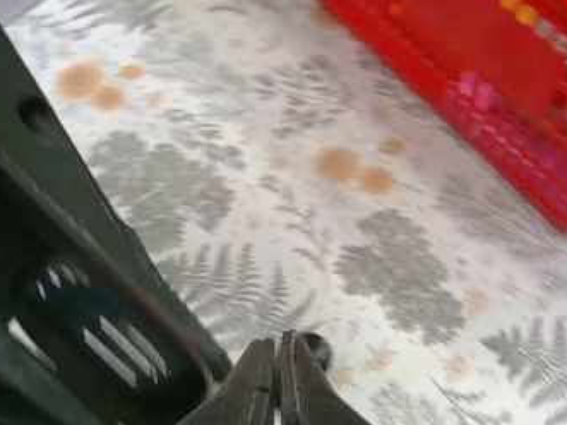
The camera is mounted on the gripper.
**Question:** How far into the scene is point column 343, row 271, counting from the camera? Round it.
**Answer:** 58 cm.

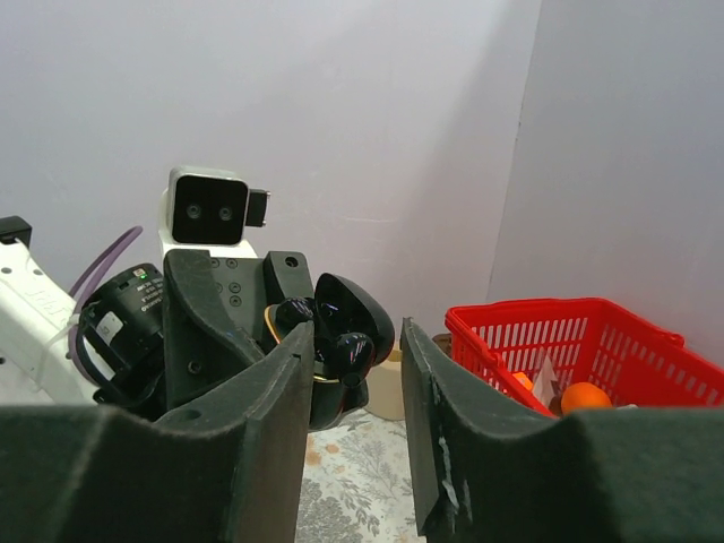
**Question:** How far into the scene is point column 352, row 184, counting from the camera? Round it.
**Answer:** 79 cm.

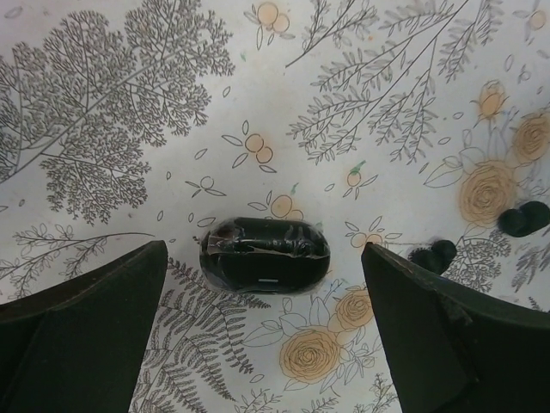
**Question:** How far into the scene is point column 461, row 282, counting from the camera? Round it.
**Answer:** 22 cm.

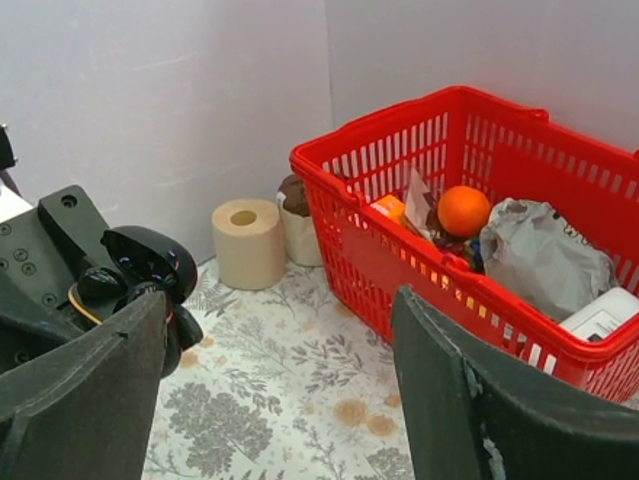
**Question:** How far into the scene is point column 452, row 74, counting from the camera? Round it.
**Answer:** 87 cm.

